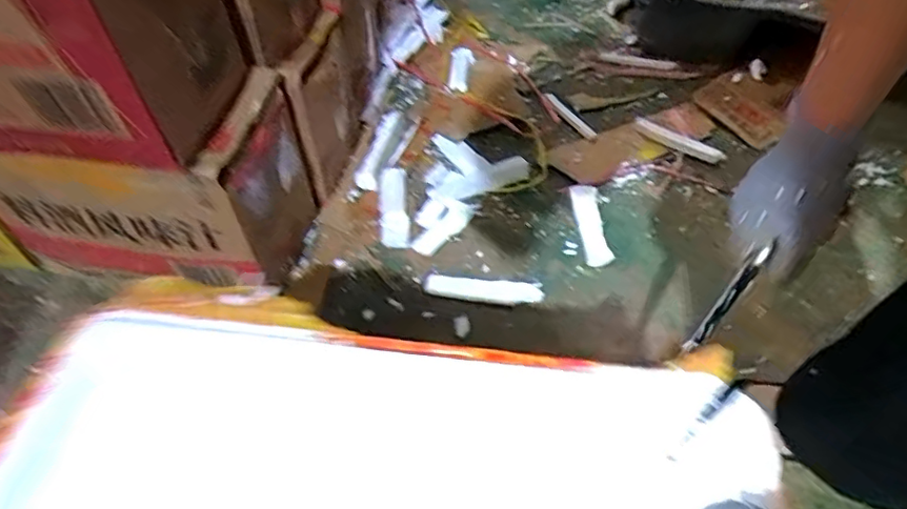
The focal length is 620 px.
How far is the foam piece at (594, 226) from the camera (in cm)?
83.6
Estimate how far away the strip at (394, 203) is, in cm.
83.3
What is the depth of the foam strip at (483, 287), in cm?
76.6
